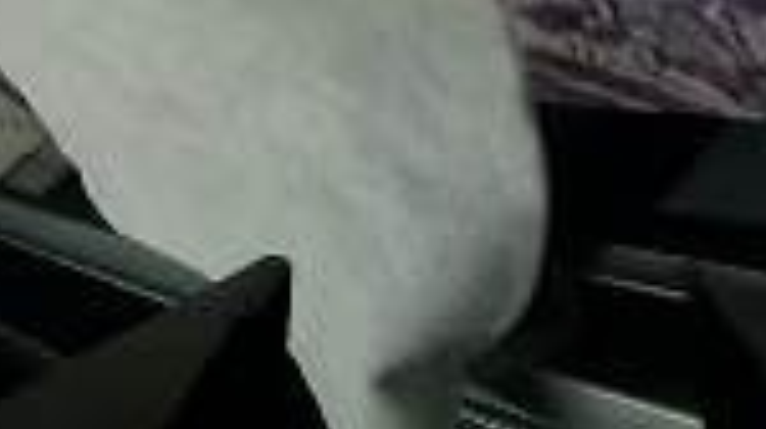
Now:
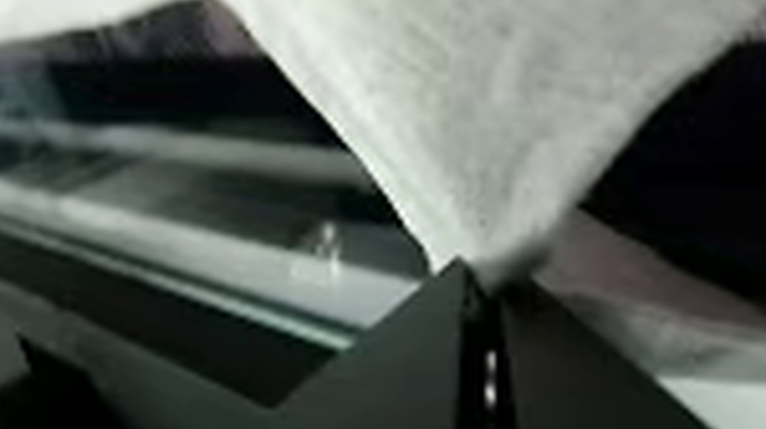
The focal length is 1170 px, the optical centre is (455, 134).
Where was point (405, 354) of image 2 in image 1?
on the gripper
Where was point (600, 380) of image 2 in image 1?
on the gripper
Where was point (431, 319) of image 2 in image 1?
on the gripper
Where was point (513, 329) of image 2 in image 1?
on the gripper
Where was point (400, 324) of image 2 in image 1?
on the gripper
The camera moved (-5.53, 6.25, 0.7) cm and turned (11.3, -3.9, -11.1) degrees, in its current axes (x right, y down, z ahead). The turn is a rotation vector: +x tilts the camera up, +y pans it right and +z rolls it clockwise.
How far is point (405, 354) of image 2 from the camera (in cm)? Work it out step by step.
In image 1: it moves with the camera, so can't triangulate
Depth by eye ≈ 12.9 cm
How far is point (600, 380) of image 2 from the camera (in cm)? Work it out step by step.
In image 1: it moves with the camera, so can't triangulate
Depth by eye ≈ 12.3 cm
